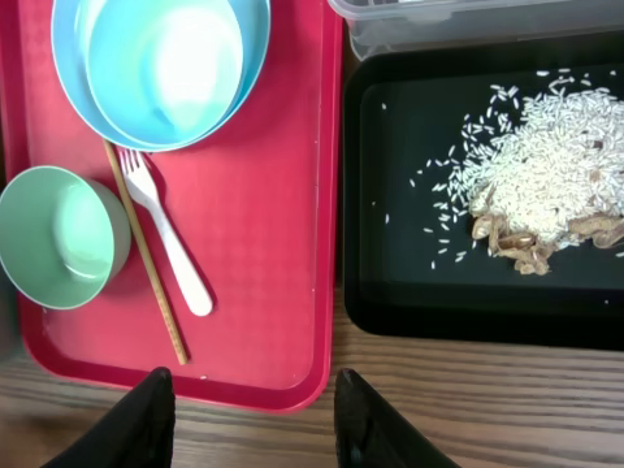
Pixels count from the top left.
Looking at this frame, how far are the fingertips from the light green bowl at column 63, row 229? 346 mm.
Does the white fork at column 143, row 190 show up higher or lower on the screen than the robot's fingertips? Higher.
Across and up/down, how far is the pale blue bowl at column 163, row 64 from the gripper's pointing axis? Left by 74 mm, then up by 54 mm.
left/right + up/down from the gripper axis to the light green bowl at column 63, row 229 Left by 179 mm, then down by 88 mm.
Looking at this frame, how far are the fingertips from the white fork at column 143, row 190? 286 mm.
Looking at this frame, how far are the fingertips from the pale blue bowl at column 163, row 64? 305 mm.
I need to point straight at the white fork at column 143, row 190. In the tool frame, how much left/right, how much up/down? Left by 94 mm, then down by 44 mm.
